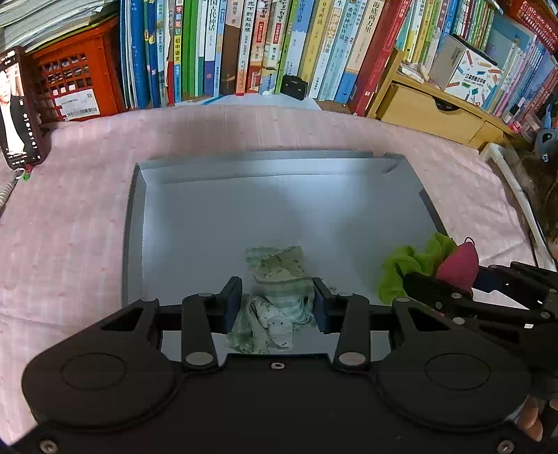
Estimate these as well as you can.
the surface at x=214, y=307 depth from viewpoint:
10 centimeters
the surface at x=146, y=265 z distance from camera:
19 centimeters
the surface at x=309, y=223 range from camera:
24 centimeters
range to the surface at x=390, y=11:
23 centimeters
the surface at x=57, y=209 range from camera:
20 centimeters
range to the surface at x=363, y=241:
24 centimeters
